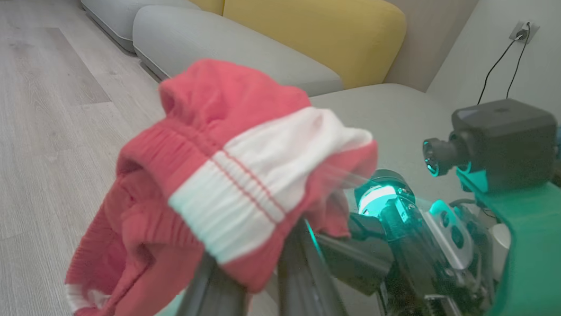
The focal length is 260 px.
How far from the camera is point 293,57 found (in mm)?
1163

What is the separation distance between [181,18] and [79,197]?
3.298 ft

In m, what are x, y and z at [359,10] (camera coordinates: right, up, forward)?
(0.362, 0.673, 1.145)

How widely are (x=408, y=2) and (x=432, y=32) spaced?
7.38 inches

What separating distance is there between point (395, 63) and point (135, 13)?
1506 mm

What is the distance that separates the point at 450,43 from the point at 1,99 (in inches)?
78.97

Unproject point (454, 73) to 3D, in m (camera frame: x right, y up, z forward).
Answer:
(0.899, 0.434, 1.333)

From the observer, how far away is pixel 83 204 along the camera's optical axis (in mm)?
699

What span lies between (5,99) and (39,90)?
5.29 inches

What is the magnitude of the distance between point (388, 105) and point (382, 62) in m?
0.464

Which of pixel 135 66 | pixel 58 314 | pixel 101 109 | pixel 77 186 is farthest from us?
pixel 135 66

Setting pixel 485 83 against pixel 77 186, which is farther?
pixel 485 83

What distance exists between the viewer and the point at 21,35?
141.7 centimetres

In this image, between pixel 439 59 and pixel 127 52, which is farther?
pixel 127 52

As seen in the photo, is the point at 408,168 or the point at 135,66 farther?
the point at 135,66

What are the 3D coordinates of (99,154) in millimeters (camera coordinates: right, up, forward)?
(-624, 13, 861)

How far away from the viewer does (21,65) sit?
1162mm

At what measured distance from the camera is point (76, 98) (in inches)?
42.30

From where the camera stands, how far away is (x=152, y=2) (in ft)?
4.777

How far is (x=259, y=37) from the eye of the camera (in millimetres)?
1325

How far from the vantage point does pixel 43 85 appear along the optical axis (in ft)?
3.560

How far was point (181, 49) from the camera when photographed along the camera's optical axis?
1.129m

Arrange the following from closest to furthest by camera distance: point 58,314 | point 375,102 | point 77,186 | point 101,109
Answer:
point 58,314, point 77,186, point 375,102, point 101,109
